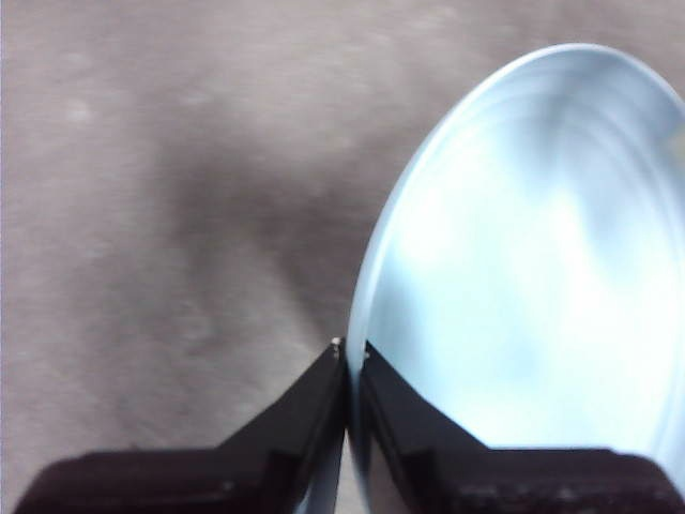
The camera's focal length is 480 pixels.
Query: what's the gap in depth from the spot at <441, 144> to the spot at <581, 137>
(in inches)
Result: 1.5in
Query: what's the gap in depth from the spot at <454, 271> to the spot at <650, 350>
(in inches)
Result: 1.8in
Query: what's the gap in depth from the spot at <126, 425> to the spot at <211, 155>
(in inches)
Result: 1.8in
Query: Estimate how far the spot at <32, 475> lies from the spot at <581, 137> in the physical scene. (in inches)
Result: 11.9in
